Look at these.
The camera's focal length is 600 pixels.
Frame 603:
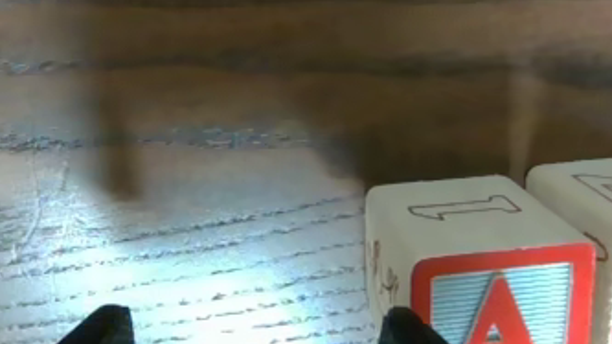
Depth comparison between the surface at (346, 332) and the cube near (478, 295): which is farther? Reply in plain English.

Looks like the surface at (346, 332).

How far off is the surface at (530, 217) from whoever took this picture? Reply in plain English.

105 mm from the camera.

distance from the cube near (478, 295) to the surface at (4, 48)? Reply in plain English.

It's about 91 mm.

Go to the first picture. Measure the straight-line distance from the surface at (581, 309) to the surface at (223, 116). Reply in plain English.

68 mm

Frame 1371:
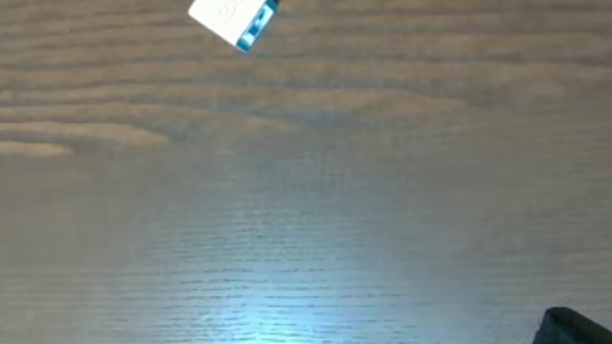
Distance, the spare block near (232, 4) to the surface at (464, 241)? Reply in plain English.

Close to 167 mm.

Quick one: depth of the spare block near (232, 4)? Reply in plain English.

Estimated at 289 mm.

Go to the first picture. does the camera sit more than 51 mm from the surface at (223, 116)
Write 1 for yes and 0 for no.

1

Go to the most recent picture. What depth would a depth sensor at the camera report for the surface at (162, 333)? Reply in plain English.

About 338 mm.

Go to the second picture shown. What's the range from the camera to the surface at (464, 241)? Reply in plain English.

316 mm from the camera.

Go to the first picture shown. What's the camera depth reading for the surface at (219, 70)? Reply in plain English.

Close to 109 mm.

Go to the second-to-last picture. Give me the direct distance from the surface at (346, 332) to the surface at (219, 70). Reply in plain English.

That's roughly 62 mm.

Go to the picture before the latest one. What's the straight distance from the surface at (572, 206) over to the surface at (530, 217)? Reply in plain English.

Approximately 10 mm.

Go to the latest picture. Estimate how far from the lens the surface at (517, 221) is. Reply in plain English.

That's 312 mm.

